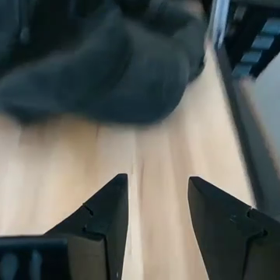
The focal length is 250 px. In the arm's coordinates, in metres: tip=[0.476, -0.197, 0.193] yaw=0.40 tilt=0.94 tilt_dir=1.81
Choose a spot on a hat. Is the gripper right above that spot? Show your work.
Hat: at (74, 63)
Going straight down, the gripper lands at: (110, 257)
Error right in the picture: about -0.061 m
Error up in the picture: about 0.166 m
Picture right, in the arm's axes = (cos(yaw), sin(yaw)) = (cos(0.40), sin(0.40)) = (0.921, 0.389)
Picture up, in the arm's axes = (-sin(yaw), cos(yaw)) = (-0.389, 0.921)
Move = error right * picture right + error up * picture up = -0.061 * (0.921, 0.389) + 0.166 * (-0.389, 0.921) = (-0.121, 0.129) m
Target = tip + move = (0.476, -0.197) + (-0.121, 0.129) = (0.355, -0.068) m
Distance to move = sqrt((-0.121)^2 + 0.129^2) = 0.177 m
Lined up (within 0.02 m)? 0.177 >= 0.02, so no
